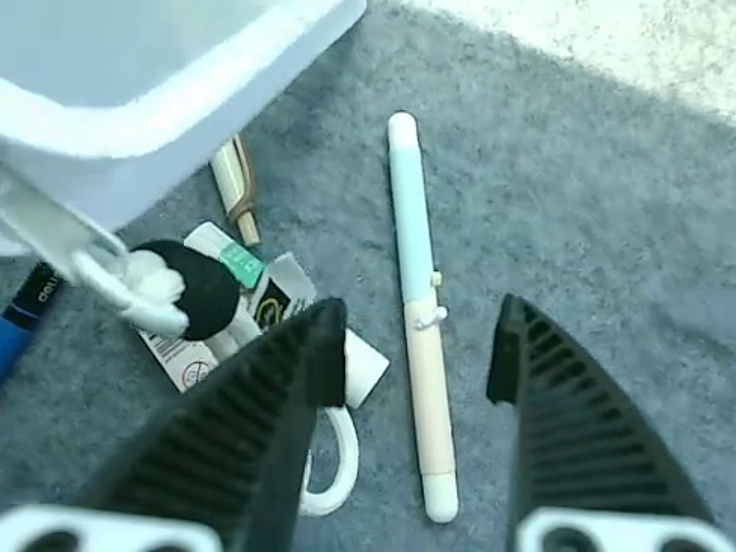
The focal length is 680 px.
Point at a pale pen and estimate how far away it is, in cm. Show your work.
Location: (415, 264)
Edge pixels: (405, 111), (445, 522)
Size in pixels = sqrt((445 - 405)^2 + (522 - 111)^2) = 413 px
Actual size: about 14.5 cm
Distance = focal length * actual size / size in pixels = 680 * 14.5 / 413 = 23.9 cm
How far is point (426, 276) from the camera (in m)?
0.24
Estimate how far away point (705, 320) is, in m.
0.25
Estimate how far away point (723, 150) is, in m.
0.27
